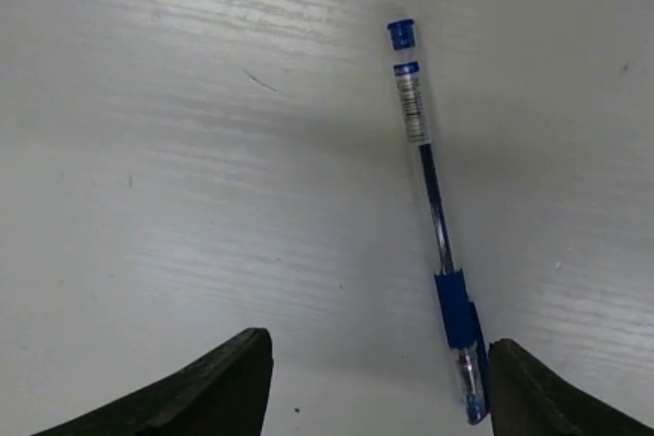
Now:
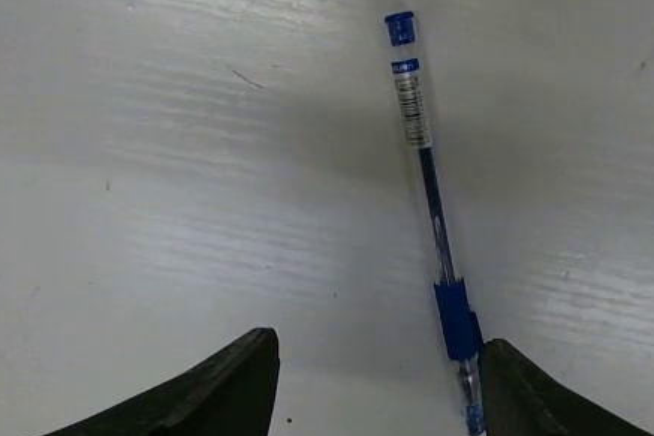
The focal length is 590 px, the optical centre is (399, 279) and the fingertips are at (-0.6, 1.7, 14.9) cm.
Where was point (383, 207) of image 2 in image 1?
[386, 202]
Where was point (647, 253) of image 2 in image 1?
[635, 246]
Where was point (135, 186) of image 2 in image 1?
[154, 183]
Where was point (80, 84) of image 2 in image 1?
[105, 87]
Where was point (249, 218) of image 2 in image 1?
[261, 213]
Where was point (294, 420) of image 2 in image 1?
[301, 410]
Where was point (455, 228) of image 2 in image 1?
[454, 222]
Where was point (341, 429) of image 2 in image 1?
[347, 419]
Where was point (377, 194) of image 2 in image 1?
[381, 189]
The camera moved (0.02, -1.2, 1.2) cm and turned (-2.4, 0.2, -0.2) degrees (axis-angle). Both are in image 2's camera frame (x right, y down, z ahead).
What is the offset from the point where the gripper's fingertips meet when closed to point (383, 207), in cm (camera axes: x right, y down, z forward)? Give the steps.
In image 1: (386, 202)
Lens distortion: small
With the camera's turn undone = (386, 202) rotated by (2.4, -0.2, 0.2) degrees = (384, 177)
Disparity in y = 177 − 207 = -30 px
Pixels from centre = 177 − 279 = -102 px
Depth = (focal length × move down − pixels from centre × move ahead) / disparity = (590 × (-1.2) − (-102) × 1.2) / (-30) = (-708 − (-122.4)) / (-30) = -585.6 / (-30) = 19.5 cm
Right of the camera = (x − centre x) × depth / focal length = (383 − 399) × 19.5 / 590 = -0.5 cm
Down from the camera = (y − centre y) × depth / focal length = (207 − 279) × 19.5 / 590 = -2.4 cm
Offset = (right, down, depth) − fingertips = (-0.5, -2.4, 19.5) − (-0.6, 1.7, 14.9) = (0.1, -4.1, 4.6) cm
Would the fingertips close on that exact spot? no
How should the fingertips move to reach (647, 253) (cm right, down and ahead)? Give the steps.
In image 1: (635, 246)
Lens distortion: small
With the camera's turn undone = (635, 246) rotated by (2.4, -0.2, 0.2) degrees = (634, 222)
Disparity in y = 222 − 253 = -31 px
Pixels from centre = 222 − 279 = -57 px
Depth = (focal length × move down − pixels from centre × move ahead) / disparity = (590 × (-1.2) − (-57) × 1.2) / (-31) = (-708 − (-68.4)) / (-31) = -639.6 / (-31) = 20.6 cm
Right of the camera = (x − centre x) × depth / focal length = (647 − 399) × 20.6 / 590 = 8.7 cm
Down from the camera = (y − centre y) × depth / focal length = (253 − 279) × 20.6 / 590 = -0.9 cm
Offset = (right, down, depth) − fingertips = (8.7, -0.9, 20.6) − (-0.6, 1.7, 14.9) = (9.3, -2.6, 5.7) cm
Would the fingertips close on that exact spot? no
